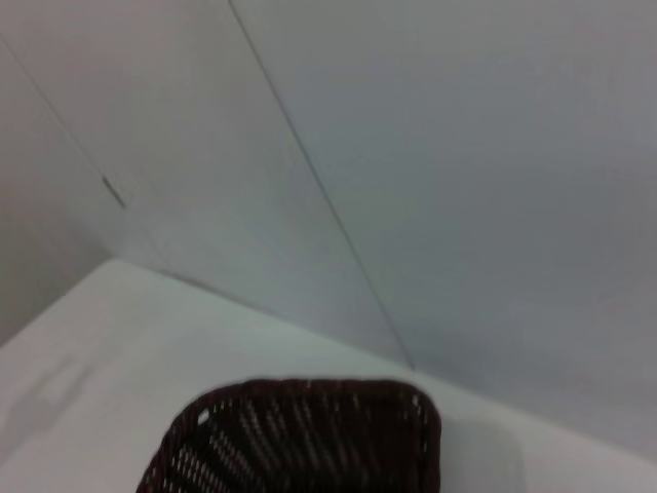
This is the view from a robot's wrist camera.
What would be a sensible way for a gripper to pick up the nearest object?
Pinch its rim gently.
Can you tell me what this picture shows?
A dark woven basket, partly cut off at the bottom of the view, sits on a white surface in front of pale grey-white panels.
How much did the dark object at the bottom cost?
The photo doesn't show its price, so I can't tell.
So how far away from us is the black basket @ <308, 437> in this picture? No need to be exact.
The black basket @ <308, 437> sits about 53 centimetres away.
